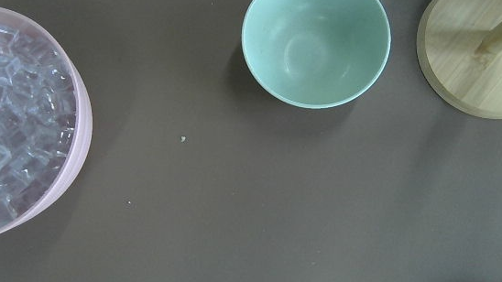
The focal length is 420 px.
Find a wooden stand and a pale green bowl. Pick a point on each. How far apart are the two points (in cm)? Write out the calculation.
Wooden stand: pixel (486, 30), depth ≈ 42.4 cm
Pale green bowl: pixel (315, 32), depth ≈ 42.9 cm
Offset in the image plane ≈ 17.1 cm
Depth offset = 42.9 - 42.4 = 0.5 cm
Total distance = √(offset in the image plane² + depth offset²) = √(17.1² + 0.5²) = 17.1 cm
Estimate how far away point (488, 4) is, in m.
0.428
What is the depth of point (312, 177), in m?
0.418
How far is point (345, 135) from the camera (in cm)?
42.4
